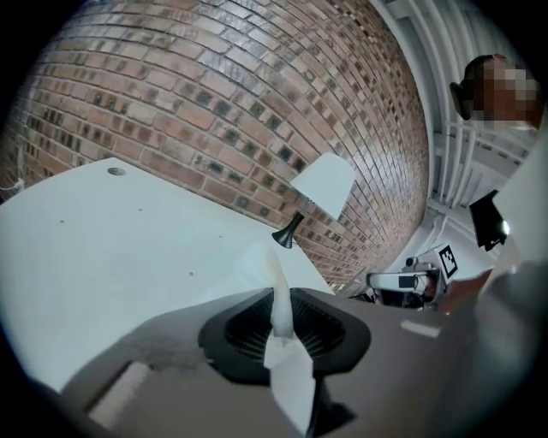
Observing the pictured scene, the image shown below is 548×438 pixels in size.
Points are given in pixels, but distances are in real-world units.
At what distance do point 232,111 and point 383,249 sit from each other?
2.032 meters

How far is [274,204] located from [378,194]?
31.71 inches

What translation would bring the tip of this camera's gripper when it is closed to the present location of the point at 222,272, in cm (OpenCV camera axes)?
(-11.0, 3.6, 10.7)

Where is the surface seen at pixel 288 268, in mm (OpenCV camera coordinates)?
(32, 133, 371)

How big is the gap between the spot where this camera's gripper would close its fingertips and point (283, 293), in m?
0.010

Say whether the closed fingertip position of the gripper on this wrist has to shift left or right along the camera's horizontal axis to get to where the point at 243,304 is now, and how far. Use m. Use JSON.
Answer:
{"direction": "left", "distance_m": 0.031}

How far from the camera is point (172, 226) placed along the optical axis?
224 millimetres

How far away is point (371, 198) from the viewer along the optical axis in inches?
30.61

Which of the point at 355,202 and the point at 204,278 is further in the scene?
the point at 355,202

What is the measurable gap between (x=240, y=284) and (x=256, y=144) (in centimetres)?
42.6

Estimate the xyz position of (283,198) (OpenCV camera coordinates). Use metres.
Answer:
(0.024, -0.110, 0.545)

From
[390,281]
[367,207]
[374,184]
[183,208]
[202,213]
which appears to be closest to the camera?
[390,281]

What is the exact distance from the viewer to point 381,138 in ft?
1.829

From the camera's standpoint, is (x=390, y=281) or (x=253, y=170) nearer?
(x=390, y=281)

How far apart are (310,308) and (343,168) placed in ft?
1.359

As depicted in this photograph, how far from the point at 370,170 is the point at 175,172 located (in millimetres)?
956

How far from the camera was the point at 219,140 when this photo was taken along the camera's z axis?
1.158 ft

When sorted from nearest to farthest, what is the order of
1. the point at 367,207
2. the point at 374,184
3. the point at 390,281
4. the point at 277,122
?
the point at 390,281 < the point at 277,122 < the point at 374,184 < the point at 367,207

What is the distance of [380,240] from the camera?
1238 millimetres

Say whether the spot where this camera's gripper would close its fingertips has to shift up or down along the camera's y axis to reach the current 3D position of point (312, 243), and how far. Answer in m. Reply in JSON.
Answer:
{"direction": "down", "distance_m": 0.068}

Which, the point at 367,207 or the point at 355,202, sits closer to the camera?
the point at 355,202

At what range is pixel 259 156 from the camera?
42.5 centimetres

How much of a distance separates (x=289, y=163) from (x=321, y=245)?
0.566 m

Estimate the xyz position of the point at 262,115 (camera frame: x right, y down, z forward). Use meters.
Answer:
(-0.052, -0.362, 0.354)

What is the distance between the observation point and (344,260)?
107.7cm

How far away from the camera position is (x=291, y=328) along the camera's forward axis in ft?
0.302

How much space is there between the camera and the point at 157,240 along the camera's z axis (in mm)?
174
